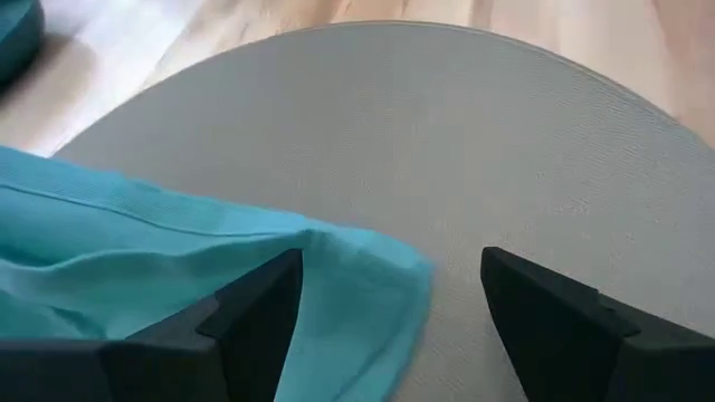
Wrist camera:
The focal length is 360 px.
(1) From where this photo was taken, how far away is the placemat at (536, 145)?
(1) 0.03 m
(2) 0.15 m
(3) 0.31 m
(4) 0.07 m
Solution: (2) 0.15 m
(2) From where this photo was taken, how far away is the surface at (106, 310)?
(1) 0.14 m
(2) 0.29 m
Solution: (1) 0.14 m
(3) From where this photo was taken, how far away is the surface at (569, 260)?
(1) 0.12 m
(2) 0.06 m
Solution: (1) 0.12 m
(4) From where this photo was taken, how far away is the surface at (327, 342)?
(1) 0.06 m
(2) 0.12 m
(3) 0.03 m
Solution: (2) 0.12 m
